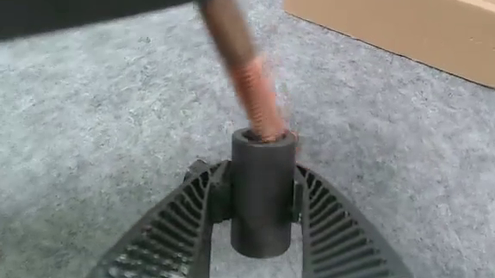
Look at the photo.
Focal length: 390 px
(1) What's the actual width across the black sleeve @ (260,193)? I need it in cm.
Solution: 1.9 centimetres.
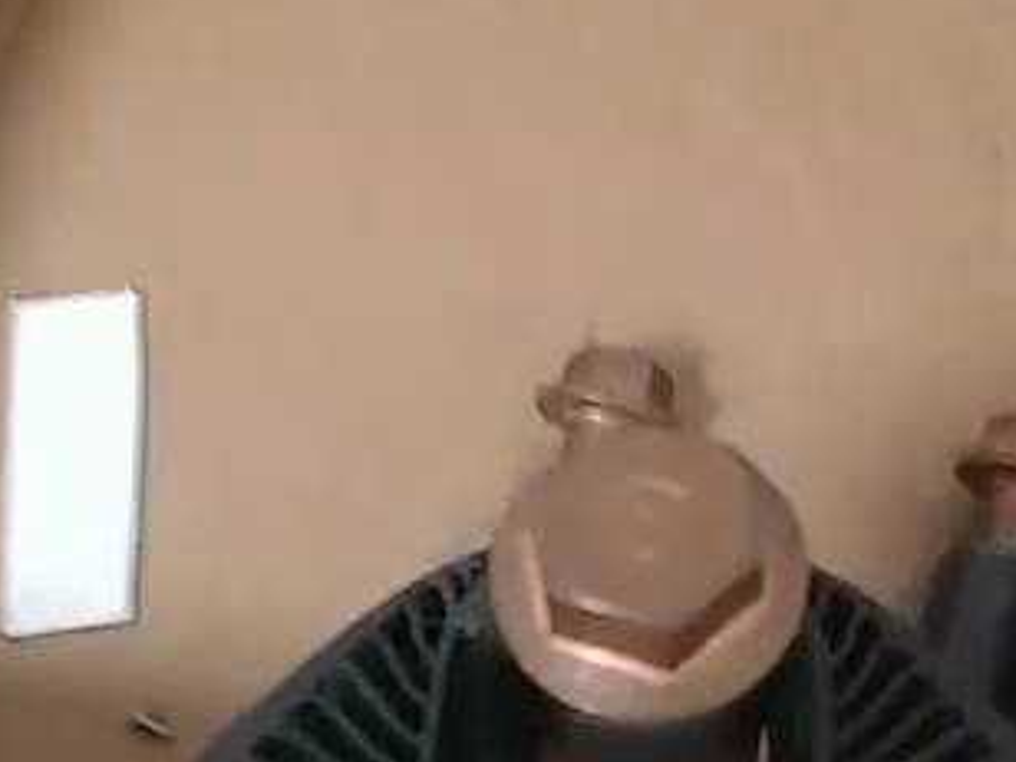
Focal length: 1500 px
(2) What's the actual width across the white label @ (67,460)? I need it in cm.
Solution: 2.1 centimetres.
